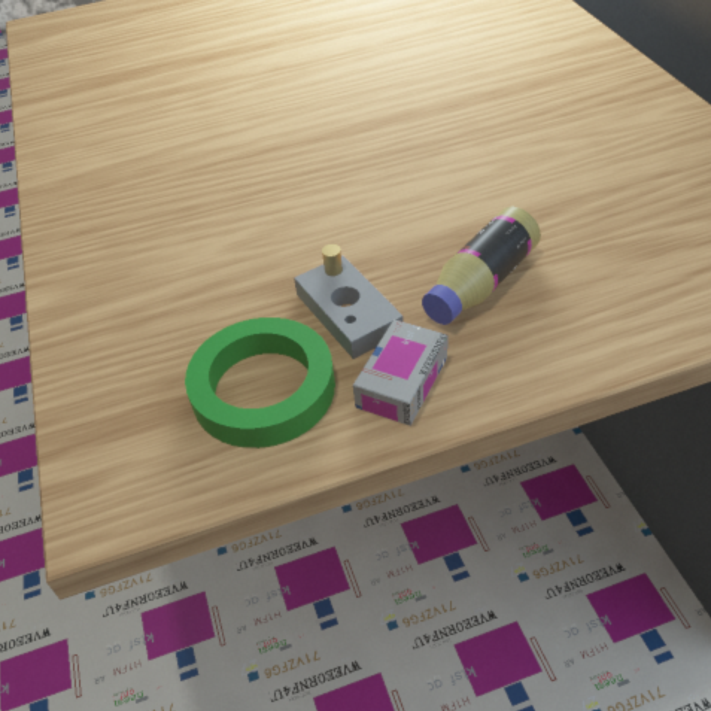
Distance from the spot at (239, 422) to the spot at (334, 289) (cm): 15.2 cm
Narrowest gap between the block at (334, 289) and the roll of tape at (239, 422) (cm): 1.8 cm
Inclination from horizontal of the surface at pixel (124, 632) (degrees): 0°
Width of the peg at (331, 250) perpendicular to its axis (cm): 1.5 cm
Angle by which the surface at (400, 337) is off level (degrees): 0°
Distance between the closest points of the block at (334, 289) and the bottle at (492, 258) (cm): 2.0 cm
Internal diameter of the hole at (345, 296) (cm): 2.4 cm
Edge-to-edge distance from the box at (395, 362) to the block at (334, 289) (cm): 0.4 cm
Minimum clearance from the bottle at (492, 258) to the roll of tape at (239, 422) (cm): 8.7 cm
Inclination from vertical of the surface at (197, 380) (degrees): 90°
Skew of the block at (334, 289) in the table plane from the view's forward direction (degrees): 27°
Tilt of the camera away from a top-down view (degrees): 43°
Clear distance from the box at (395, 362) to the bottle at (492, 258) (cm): 2.4 cm
